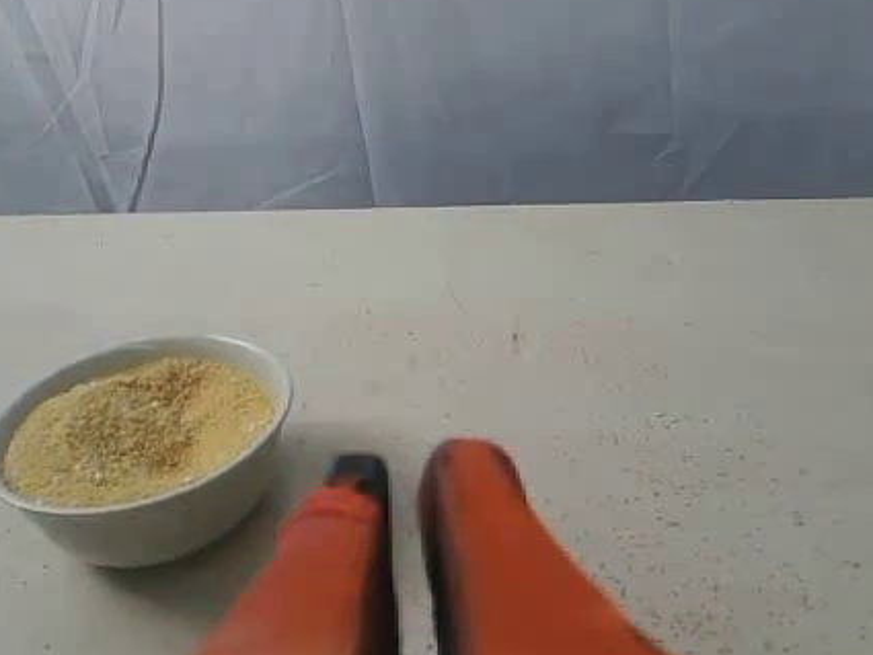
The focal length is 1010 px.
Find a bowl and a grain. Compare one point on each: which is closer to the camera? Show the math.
Bowl: at (169, 524), depth ≈ 37.8 cm
Grain: at (128, 436), depth ≈ 42.9 cm
Compare the depths: 37.8 < 42.9
Closer to the camera: bowl
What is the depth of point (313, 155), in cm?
85.7
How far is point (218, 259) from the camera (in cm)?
68.0
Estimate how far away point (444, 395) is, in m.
0.51
